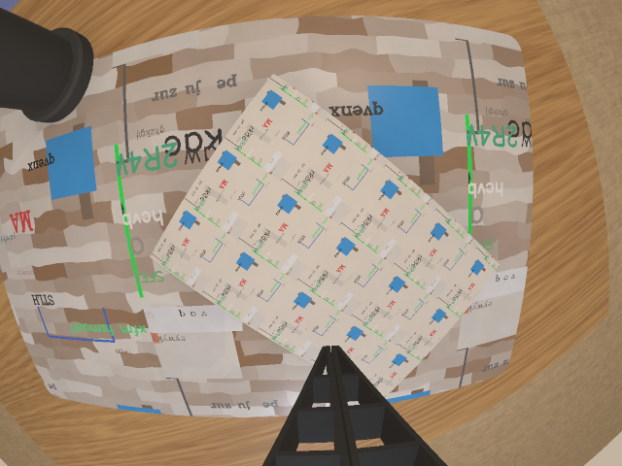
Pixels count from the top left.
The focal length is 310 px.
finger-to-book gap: 0.097 m.
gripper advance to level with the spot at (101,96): 0.096 m.
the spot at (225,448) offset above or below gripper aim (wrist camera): 0.215 m down.
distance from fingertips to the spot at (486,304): 0.205 m.
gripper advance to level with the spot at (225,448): 0.117 m.
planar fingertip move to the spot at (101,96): 0.187 m to the left and 0.162 m up.
